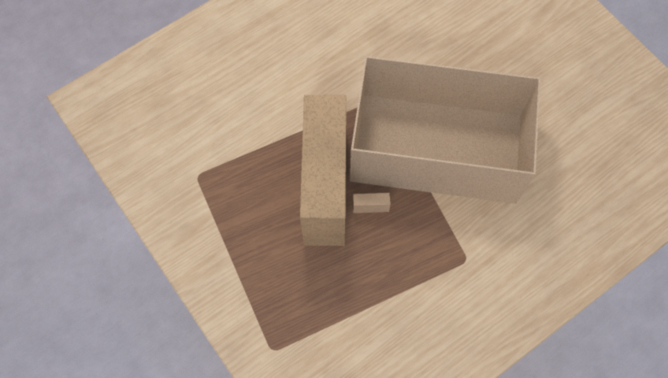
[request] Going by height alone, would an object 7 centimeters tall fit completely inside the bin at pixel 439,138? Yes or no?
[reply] yes
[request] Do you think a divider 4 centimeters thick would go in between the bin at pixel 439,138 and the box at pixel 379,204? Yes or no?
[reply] no
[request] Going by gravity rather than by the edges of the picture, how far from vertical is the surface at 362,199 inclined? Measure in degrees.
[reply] 90
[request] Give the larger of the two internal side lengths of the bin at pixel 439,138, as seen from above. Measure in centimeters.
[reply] 25
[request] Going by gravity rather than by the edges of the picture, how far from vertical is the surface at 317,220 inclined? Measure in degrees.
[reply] 2
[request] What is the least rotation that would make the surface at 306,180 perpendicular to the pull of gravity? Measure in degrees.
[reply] 0
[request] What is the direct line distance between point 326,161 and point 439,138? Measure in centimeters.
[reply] 23
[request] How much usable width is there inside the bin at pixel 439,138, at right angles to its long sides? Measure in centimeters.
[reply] 14
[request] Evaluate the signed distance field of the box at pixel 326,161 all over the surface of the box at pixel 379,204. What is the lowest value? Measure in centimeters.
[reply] 1
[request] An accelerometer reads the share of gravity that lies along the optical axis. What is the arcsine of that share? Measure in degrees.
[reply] 69
